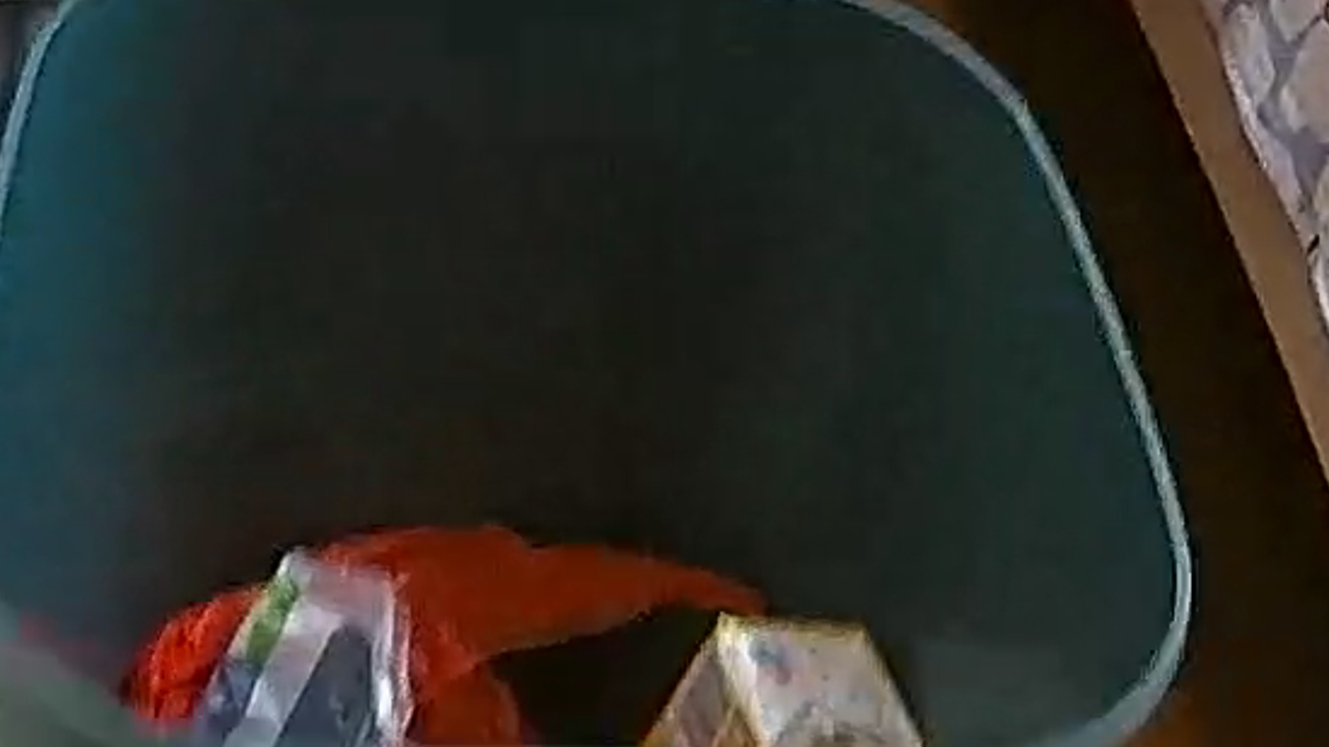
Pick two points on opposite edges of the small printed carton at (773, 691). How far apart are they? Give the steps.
Real size ≈ 5.5 cm
Opposite edges: (672, 689), (901, 695)
Size in pixels = √((901 - 672)² + (695 - 689)²) = 229 px
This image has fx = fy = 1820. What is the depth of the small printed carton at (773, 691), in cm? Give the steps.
Depth = focal length × real size / size in pixels = 1820 × 5.5 / 229 = 43.7 cm
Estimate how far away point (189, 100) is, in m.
0.411
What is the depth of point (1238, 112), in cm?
120.2
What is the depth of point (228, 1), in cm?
40.1
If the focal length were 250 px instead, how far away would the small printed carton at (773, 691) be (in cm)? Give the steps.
Depth = focal length × real size / size in pixels = 250 × 5.5 / 229 = 6.0 cm
